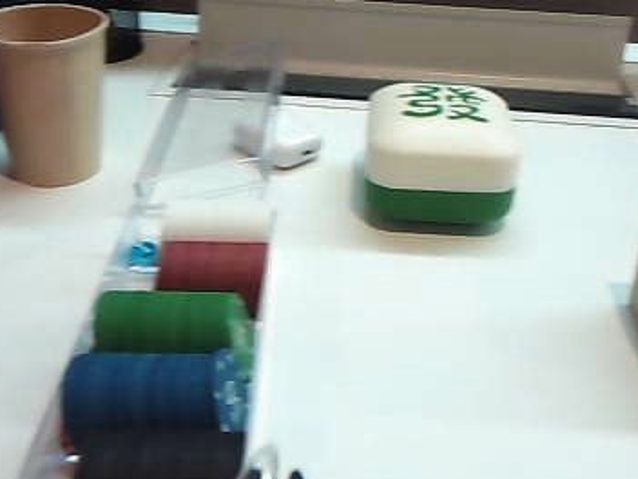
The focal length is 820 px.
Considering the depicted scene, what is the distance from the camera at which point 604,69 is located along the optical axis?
686mm

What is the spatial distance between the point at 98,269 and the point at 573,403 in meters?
0.240

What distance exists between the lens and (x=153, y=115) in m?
0.603

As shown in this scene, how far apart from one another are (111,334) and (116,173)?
0.699ft

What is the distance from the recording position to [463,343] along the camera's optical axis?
0.382 m

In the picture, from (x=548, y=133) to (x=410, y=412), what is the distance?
0.317m

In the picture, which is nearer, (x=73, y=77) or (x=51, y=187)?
(x=73, y=77)

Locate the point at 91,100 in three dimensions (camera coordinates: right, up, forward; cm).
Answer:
(-13.5, 8.2, 48.9)

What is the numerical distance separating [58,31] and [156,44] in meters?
0.246

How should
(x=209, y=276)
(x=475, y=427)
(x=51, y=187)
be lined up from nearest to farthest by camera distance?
1. (x=475, y=427)
2. (x=209, y=276)
3. (x=51, y=187)

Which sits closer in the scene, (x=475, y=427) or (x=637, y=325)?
(x=475, y=427)

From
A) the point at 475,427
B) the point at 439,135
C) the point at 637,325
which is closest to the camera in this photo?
the point at 475,427

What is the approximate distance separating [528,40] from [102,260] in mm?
418

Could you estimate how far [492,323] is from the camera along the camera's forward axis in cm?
39.6

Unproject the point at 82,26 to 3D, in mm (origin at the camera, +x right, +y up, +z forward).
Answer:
(-142, 128, 493)

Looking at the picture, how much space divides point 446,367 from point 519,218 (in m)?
0.149

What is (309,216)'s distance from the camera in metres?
0.478

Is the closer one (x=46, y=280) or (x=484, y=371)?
(x=484, y=371)

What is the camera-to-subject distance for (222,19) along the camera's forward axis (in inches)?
27.33

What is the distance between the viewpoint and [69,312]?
397 mm

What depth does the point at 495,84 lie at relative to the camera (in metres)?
0.677

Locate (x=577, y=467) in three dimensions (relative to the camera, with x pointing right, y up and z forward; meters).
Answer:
(0.099, -0.087, 0.321)

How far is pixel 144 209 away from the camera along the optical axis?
1.531 ft
